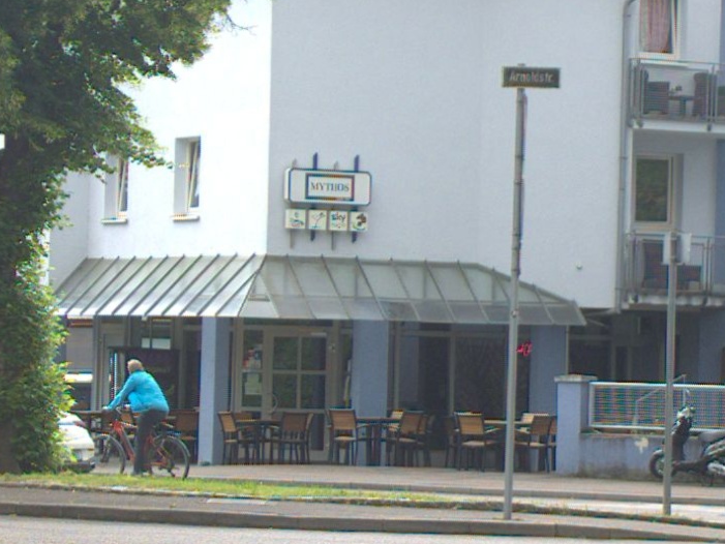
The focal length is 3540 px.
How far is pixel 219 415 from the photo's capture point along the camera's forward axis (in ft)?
194

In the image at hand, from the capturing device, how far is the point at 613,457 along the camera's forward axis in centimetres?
5235

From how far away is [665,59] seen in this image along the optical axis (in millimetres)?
58710

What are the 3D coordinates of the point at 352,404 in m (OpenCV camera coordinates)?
(-0.19, 2.28, 61.08)

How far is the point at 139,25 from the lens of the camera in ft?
130

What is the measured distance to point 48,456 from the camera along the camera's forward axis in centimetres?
3868

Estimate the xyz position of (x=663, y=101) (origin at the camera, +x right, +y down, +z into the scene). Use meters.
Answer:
(4.95, -2.77, 58.61)

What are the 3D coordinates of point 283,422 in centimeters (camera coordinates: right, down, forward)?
(-128, 243, 5768)

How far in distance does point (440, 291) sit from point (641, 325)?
5.55 metres

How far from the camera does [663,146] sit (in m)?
59.6

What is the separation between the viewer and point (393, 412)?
188 feet

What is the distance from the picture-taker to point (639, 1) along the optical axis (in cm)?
5865

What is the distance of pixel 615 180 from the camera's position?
5860cm
